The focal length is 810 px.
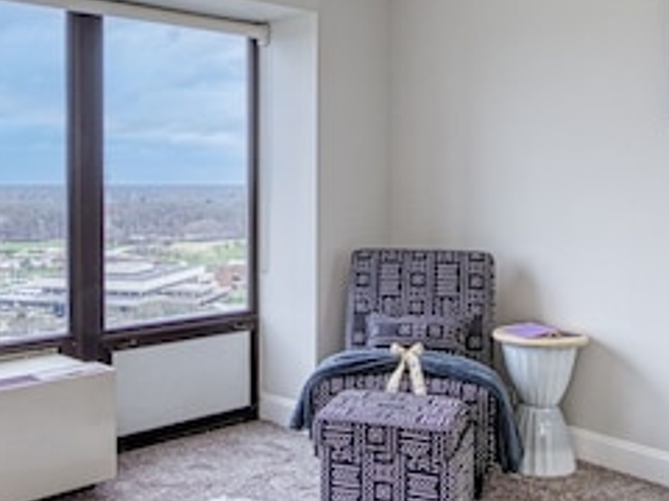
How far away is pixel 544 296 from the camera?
12.7 ft

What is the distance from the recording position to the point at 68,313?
11.8ft

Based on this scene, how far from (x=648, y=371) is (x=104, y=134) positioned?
8.43ft

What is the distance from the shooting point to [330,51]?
405 cm

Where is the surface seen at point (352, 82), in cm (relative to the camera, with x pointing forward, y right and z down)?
(420, 8, -89)

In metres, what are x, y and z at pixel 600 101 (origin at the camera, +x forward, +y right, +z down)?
(3.59, 1.13, -0.66)

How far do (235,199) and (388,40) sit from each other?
121cm

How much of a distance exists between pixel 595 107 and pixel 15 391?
2663 millimetres

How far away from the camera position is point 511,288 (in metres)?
3.99

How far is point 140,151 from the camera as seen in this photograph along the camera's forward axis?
12.5 ft

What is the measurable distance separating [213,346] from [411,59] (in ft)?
6.02

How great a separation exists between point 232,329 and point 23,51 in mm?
1750

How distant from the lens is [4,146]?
3321 millimetres

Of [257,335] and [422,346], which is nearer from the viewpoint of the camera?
[422,346]

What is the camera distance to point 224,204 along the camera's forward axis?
420cm

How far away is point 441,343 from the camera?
12.1ft

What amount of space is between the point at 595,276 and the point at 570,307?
0.19m

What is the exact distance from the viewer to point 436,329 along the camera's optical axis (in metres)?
3.69

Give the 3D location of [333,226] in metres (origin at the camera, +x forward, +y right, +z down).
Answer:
(4.14, -0.03, -0.13)
